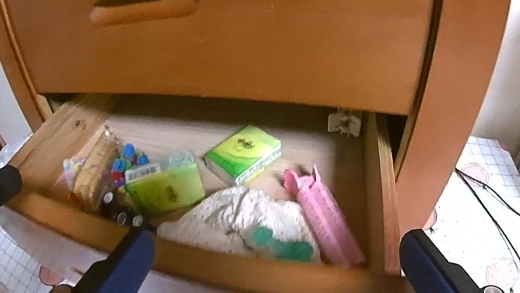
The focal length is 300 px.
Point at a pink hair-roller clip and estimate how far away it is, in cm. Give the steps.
Pixel: (325, 213)
Edges: (308, 226), (339, 208)
Apparent size = sqrt((339 - 308)^2 + (226 - 208)^2) = 36 px
Real size ≈ 2.8 cm
Depth = focal length * real size / apparent size = 300 * 2.8 / 36 = 23.3 cm
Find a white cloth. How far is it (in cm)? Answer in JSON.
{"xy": [240, 217], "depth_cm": 21.0}
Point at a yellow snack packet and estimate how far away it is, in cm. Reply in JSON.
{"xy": [93, 172], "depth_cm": 23.7}
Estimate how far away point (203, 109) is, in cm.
37.7
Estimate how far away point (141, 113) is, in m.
0.38
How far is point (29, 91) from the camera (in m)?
0.25
